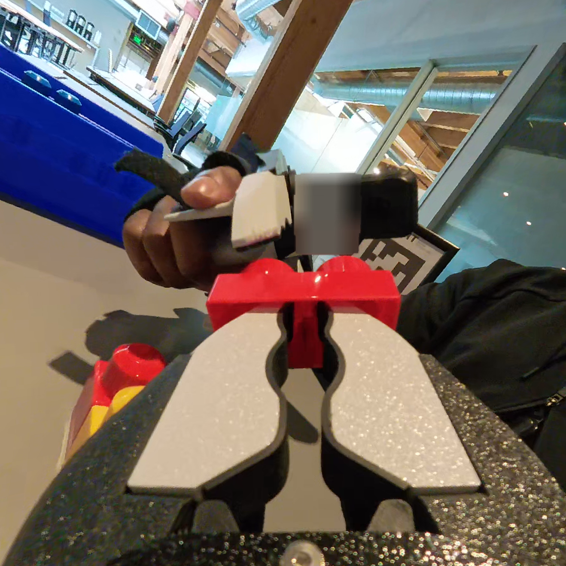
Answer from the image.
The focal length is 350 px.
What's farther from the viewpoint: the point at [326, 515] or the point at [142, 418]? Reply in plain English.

I'd go with the point at [326, 515].

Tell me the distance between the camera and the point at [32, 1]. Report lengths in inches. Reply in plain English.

Approximately 219.5 inches.

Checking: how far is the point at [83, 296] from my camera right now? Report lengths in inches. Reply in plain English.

Approximately 11.6 inches.

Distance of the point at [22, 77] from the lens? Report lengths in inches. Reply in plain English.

About 18.0 inches from the camera.

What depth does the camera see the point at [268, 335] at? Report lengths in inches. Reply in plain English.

I'd estimate 4.1 inches.

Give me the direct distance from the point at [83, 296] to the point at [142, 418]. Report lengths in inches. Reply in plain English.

I'd say 9.9 inches.

